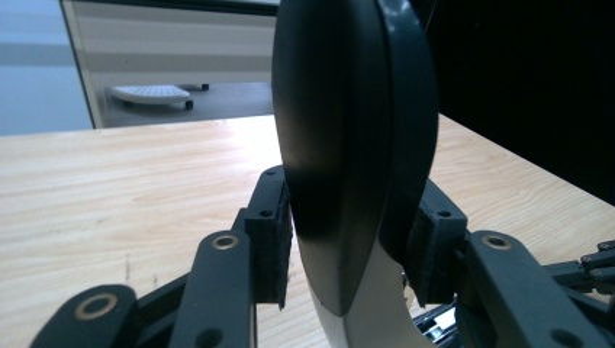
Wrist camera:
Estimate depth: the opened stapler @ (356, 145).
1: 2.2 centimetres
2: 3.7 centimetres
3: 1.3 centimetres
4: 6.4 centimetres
4
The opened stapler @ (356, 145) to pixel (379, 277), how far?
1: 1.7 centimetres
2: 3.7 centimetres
2
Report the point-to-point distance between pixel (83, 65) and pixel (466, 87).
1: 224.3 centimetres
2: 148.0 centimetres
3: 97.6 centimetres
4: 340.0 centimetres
2
